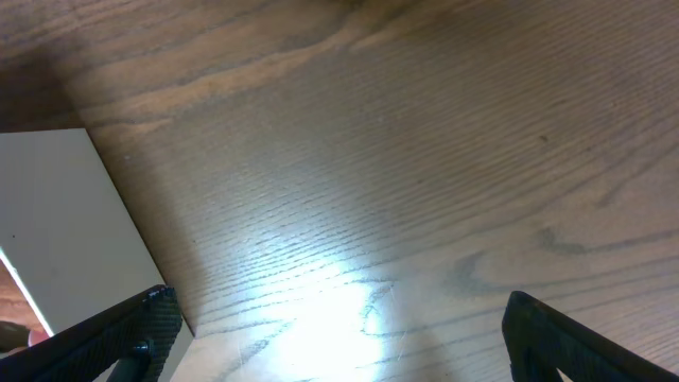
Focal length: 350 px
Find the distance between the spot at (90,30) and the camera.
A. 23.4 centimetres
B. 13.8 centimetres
A. 23.4 centimetres
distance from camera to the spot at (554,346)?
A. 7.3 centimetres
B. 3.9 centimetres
A. 7.3 centimetres
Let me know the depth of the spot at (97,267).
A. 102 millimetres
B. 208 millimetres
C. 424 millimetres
B. 208 millimetres
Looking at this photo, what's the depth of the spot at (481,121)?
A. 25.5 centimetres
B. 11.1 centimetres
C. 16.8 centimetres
A. 25.5 centimetres
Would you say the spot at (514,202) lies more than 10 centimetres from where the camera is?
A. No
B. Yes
B. Yes
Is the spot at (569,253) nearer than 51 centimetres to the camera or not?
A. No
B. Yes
B. Yes
